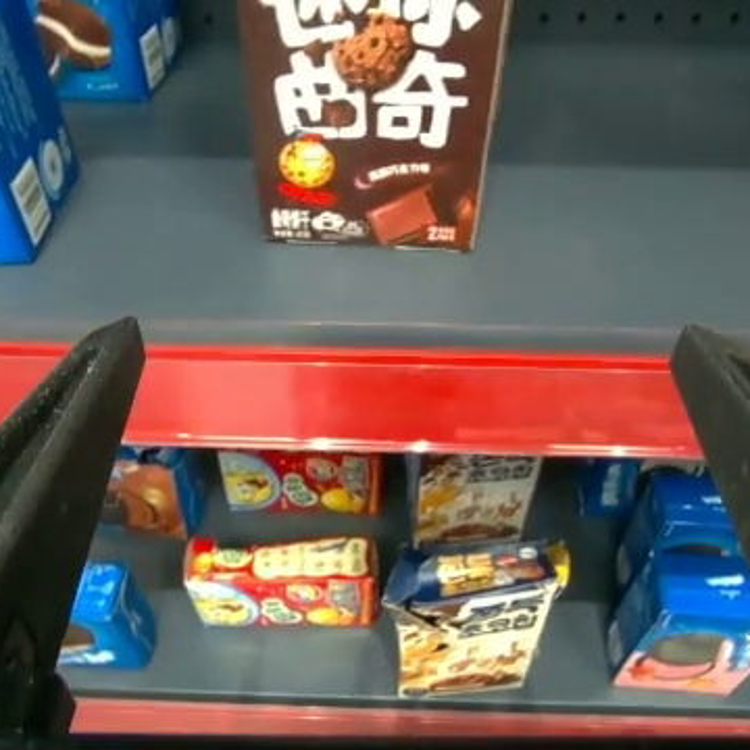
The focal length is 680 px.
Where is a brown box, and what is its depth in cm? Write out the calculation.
Location: (376, 71)
Edges: (253, 125), (490, 125)
Span in the image = 490 − 253 = 237 px
True span ≈ 8.8 cm
Distance from the camera = focal length × true span / span in the image = 680 × 8.8 / 237 = 25.2 cm
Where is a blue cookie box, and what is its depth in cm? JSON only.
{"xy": [694, 596], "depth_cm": 47.0}
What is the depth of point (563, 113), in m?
0.37
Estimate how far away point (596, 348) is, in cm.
24.9
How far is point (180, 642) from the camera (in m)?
0.56
